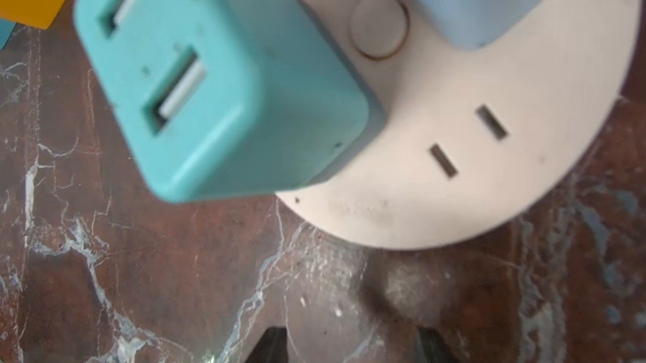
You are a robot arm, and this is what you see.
From the viewpoint of someone looking back toward the camera, is the round pale pink socket disc right of the teal square plug? Answer: no
Suppose a pointer is wrongly resting on the round pale pink socket disc instead of the teal square plug. To fix it, should it slide left or right in the picture? Answer: left
